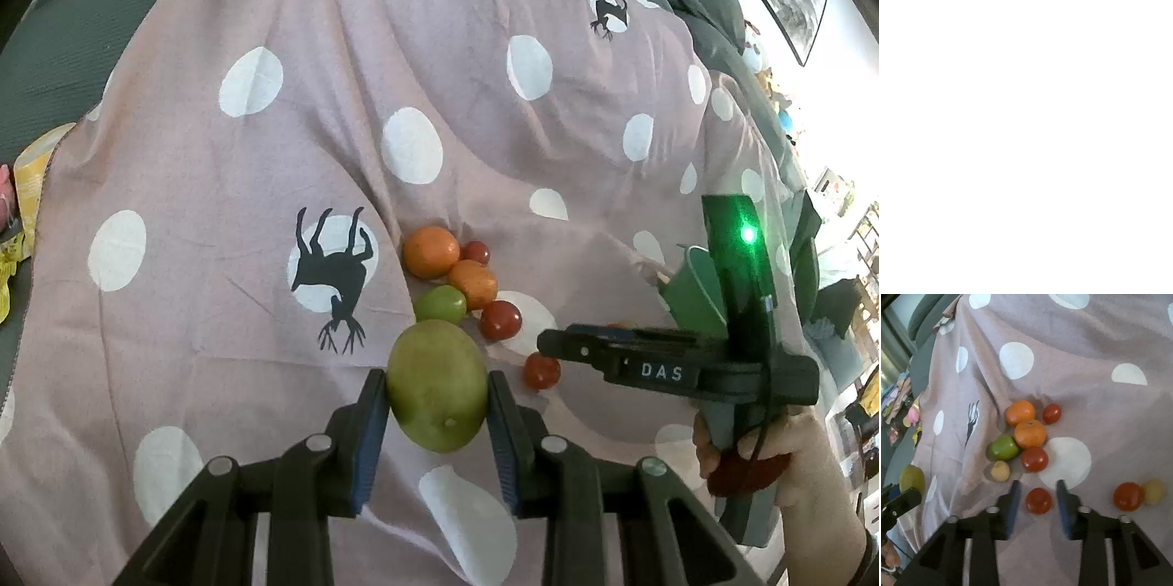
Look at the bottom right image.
Prompt: Grasp planning: width of the small tan fruit at (1000, 471)? Give it in mm.
Response: Approx. 25 mm

Prompt: How distant is the green fruit at (1005, 448) from the red tomato at (1038, 501)? Give it in mm.
Response: Approx. 82 mm

Prompt: Which object lies further away from the lens, the green fruit at (1005, 448) or the pale yellow fruit at (1154, 491)?
Response: The green fruit

Prompt: What's the distance between the pale yellow fruit at (1154, 491) and the small tan fruit at (1000, 471)? Give it in mm.
Response: Approx. 171 mm

Prompt: Estimate how far from the lens the small tan fruit at (1000, 471) is. Give it in mm.
Response: Approx. 166 mm

Prompt: How far does the camera sit from the red tomato at (1038, 501)? Give it in mm.
Response: Approx. 128 mm

